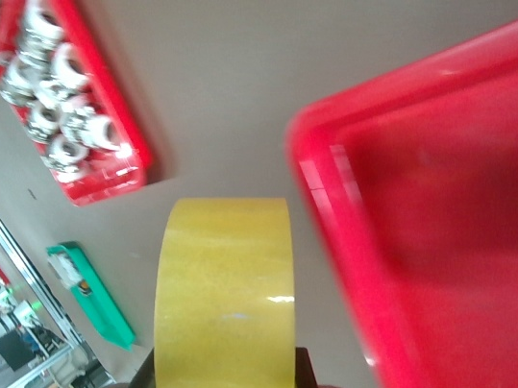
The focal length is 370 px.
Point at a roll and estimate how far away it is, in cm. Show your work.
Position in the image: (223, 307)
Opposite edges: (155, 319), (293, 319)
Apparent size = 293 − 155 = 138 px
True size ≈ 4.9 cm
Distance = focal length × true size ÷ apparent size = 370 × 4.9 ÷ 138 = 13.1 cm
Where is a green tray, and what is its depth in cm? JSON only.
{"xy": [112, 322], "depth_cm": 97.4}
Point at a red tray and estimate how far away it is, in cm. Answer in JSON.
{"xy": [429, 165], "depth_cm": 23.5}
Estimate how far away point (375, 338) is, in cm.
31.3
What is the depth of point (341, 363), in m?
0.41
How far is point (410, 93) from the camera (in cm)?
20.7
